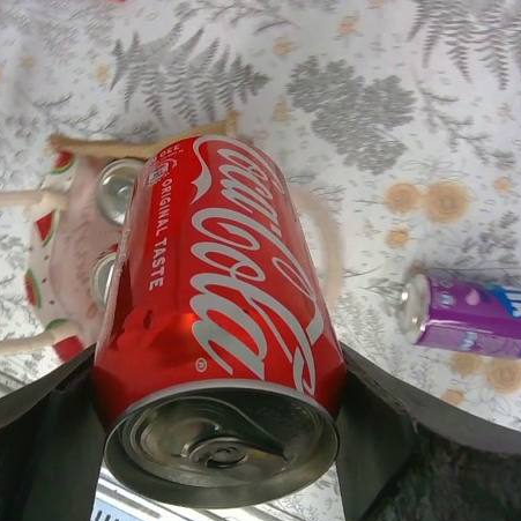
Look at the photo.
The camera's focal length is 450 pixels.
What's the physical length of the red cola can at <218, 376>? Around 11.6 centimetres
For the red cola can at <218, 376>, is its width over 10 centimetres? No
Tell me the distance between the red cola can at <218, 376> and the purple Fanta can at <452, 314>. Around 35.1 centimetres
